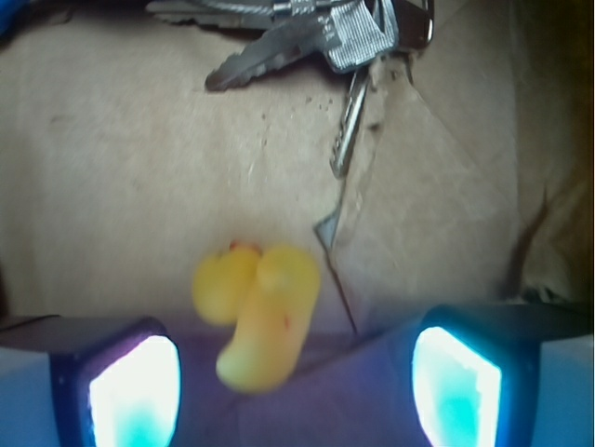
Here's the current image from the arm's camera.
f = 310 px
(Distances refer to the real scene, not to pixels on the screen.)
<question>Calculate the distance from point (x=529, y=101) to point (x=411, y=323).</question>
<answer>About 7.6 centimetres apart.</answer>
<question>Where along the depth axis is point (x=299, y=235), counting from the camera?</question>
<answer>Looks like 8.6 centimetres.</answer>
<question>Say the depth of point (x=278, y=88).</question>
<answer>The depth is 8.4 centimetres.</answer>
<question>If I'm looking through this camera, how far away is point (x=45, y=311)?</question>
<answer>Estimated at 7.8 centimetres.</answer>
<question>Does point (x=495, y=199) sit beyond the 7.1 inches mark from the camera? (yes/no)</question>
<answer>no</answer>
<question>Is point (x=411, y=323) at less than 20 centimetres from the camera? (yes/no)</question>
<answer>yes</answer>
